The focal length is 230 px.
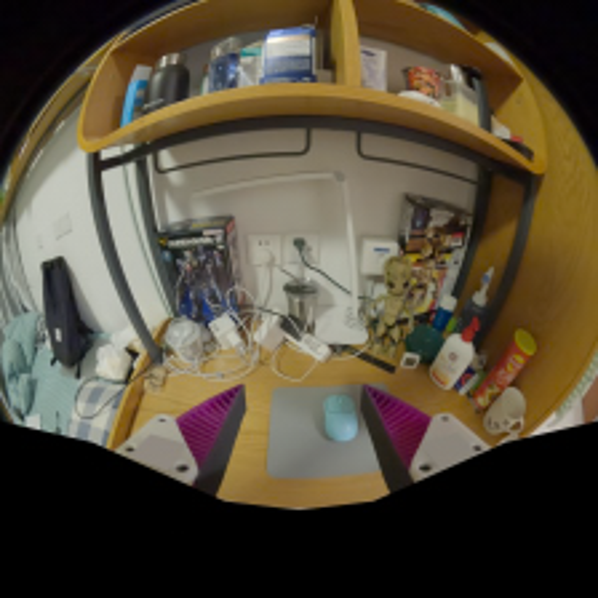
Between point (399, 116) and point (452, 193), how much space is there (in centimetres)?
36.6

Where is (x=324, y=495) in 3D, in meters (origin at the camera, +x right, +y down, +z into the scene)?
(0.044, 0.347, 0.296)

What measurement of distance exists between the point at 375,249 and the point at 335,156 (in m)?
0.240

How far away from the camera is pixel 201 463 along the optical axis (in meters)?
0.067

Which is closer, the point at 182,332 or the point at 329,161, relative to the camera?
the point at 329,161

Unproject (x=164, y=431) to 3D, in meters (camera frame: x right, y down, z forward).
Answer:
(-0.064, 0.063, 0.082)

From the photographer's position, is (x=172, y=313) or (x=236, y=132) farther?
(x=172, y=313)

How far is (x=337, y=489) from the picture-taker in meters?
0.303

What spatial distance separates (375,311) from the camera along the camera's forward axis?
0.617 m

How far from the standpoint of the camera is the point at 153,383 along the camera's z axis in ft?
1.548

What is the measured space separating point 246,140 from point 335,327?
0.520 metres

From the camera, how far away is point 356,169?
1.532ft

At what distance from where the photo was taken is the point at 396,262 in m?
0.494

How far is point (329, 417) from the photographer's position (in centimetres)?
40.1

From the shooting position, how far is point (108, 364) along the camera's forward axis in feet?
1.815

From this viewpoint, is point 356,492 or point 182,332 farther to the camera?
point 182,332

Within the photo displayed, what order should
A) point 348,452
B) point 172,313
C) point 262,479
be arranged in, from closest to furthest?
point 262,479 → point 348,452 → point 172,313

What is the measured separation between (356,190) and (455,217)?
10.01 inches

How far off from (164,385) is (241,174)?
1.789 ft

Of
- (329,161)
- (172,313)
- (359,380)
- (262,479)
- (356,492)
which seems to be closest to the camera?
(356,492)

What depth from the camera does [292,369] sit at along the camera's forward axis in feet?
1.767

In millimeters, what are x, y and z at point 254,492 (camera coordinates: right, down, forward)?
(-80, 347, 299)

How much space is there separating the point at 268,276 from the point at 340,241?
0.708ft
